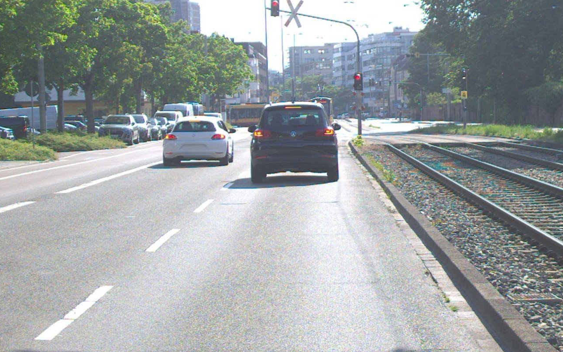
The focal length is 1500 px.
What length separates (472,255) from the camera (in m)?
13.7

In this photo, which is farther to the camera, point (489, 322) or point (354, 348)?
point (489, 322)

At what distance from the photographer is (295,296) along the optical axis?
11720 millimetres

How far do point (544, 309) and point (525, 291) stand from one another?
3.96 feet

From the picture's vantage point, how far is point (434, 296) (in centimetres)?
1173

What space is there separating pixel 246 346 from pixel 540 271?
176 inches

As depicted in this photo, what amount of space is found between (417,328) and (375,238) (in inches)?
256

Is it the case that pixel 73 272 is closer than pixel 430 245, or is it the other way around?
pixel 73 272

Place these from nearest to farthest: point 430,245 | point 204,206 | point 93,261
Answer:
point 93,261
point 430,245
point 204,206

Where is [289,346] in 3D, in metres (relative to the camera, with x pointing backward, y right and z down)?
(-9.25, 0.05, 1.04)

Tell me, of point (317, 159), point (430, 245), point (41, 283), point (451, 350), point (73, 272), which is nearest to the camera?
point (451, 350)

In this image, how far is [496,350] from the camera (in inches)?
364

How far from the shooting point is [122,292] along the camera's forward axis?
475 inches

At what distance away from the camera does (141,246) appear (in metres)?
15.9

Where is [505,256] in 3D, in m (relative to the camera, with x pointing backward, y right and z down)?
(-14.14, 2.11, 0.75)

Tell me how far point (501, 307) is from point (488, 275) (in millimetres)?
1732

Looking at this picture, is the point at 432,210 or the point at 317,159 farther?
the point at 317,159

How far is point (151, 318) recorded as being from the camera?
417 inches

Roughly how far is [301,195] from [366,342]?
14.4 m

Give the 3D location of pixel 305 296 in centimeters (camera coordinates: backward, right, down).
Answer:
(-1177, 19, 93)

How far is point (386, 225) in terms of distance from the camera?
1813 cm

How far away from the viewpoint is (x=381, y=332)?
32.5 ft

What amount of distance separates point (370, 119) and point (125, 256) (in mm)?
50837
